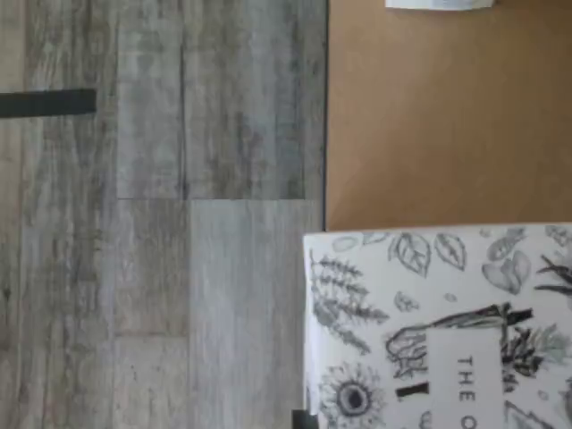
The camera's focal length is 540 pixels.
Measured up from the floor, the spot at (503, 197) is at 7 centimetres.
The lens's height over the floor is 38 centimetres.
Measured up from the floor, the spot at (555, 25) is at 8 centimetres.
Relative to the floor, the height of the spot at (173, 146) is 0 centimetres.
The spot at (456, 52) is 8 centimetres above the floor.
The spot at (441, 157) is 7 centimetres above the floor.
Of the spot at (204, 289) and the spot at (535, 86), the spot at (535, 86) is higher.
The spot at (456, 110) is 7 centimetres above the floor.
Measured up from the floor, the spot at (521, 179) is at 7 centimetres.
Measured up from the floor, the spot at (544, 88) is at 8 centimetres.
